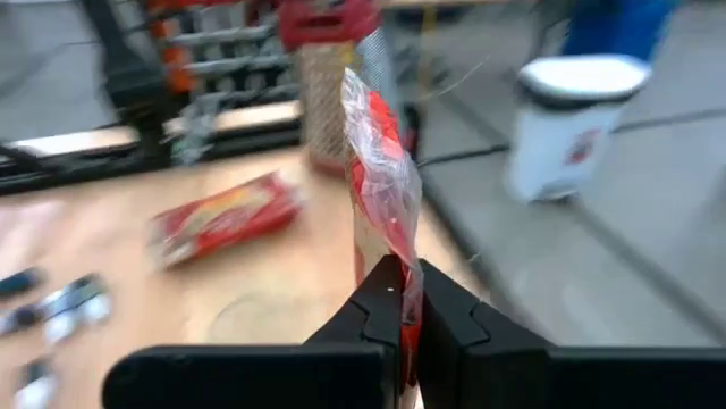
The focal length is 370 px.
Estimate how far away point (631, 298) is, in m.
1.363
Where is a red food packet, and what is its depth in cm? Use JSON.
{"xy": [253, 209], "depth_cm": 44.6}
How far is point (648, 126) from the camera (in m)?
2.360
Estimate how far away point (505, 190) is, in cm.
186.2
